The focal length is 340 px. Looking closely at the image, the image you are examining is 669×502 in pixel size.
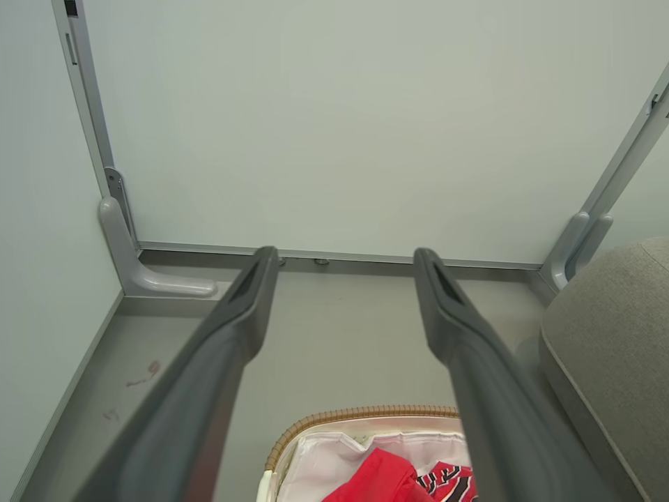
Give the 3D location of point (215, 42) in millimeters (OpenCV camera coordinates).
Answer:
(-175, -308, 483)

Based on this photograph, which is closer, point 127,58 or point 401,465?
point 401,465

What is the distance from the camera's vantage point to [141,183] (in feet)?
2.00

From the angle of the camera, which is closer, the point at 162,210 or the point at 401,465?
the point at 401,465

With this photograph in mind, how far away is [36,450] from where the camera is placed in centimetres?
38.2

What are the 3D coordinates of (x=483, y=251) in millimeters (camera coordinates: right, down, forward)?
(357, 0, 802)

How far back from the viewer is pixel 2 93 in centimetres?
29.0

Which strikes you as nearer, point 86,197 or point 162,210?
point 86,197

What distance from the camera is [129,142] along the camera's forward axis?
56.0 centimetres

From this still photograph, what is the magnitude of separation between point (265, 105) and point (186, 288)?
1.135 ft

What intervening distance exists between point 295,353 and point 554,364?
454 mm

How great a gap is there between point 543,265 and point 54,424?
998 mm

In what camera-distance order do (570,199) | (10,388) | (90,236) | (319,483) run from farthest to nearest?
(570,199) → (90,236) → (319,483) → (10,388)

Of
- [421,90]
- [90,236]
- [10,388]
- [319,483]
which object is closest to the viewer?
[10,388]

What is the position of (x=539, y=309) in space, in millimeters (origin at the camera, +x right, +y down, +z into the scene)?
(506, 143, 825)

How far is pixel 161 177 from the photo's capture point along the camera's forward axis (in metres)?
0.60

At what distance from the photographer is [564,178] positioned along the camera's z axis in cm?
69.7

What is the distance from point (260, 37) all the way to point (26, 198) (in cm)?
36.7

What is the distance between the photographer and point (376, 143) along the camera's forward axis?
60.8 centimetres

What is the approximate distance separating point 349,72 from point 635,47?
50.4 cm

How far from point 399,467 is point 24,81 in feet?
1.95

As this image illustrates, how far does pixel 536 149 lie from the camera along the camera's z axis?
25.56 inches

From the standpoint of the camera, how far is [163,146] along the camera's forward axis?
1.877ft
